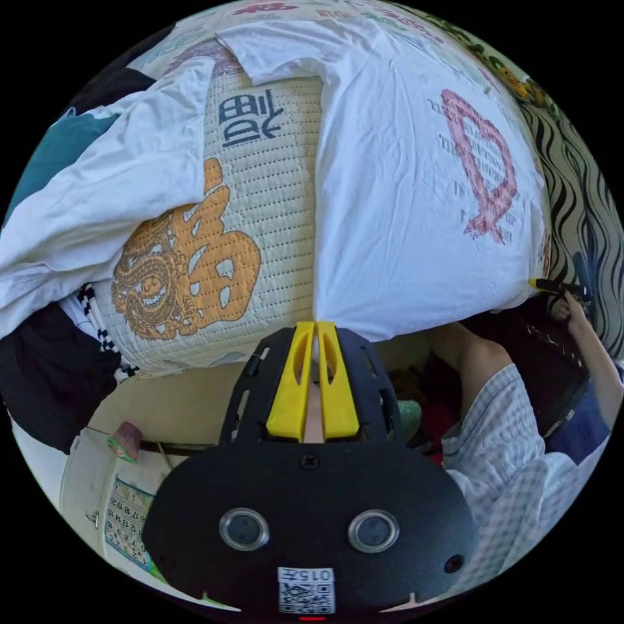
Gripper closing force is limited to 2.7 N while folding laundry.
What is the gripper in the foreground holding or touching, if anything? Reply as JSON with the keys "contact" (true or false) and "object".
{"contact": true, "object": "white T-shirt"}

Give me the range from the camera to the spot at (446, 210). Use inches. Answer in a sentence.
It's 6.7 in away.

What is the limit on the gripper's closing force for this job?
2.7 N

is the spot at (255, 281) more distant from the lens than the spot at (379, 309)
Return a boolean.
false

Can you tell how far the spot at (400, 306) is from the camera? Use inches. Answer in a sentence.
It's about 8.2 in away.

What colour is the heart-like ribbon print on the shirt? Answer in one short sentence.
The ribbon print is a faded pinkish red.

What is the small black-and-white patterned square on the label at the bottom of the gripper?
A QR code

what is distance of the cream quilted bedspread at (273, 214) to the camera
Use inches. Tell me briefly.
Close to 5.8 in.

